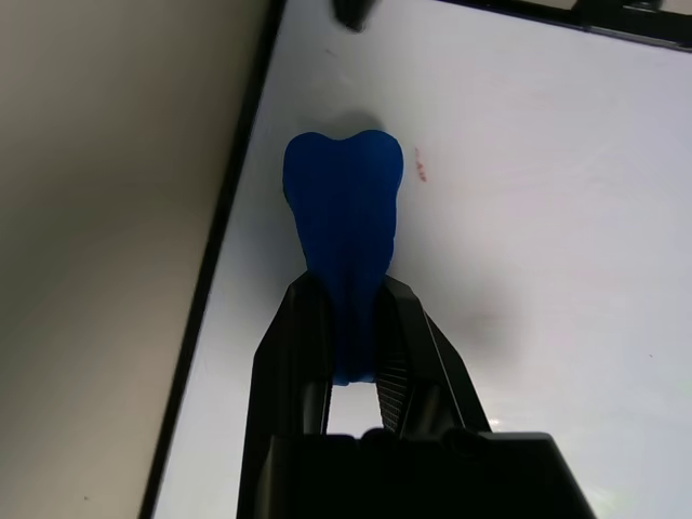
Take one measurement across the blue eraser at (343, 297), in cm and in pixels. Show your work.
True span: about 7.0 cm
Endpoints: (343, 140), (343, 384)
Span in the image = 384 - 140 = 244 px
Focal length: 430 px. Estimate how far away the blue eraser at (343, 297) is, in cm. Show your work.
Depth = focal length * true span / span in the image = 430 * 7.0 / 244 = 12.3 cm
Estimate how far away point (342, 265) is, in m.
0.122
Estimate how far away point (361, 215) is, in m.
0.123
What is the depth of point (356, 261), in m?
0.122
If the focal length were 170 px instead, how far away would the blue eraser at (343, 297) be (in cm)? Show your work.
Depth = focal length * true span / span in the image = 170 * 7.0 / 244 = 4.9 cm
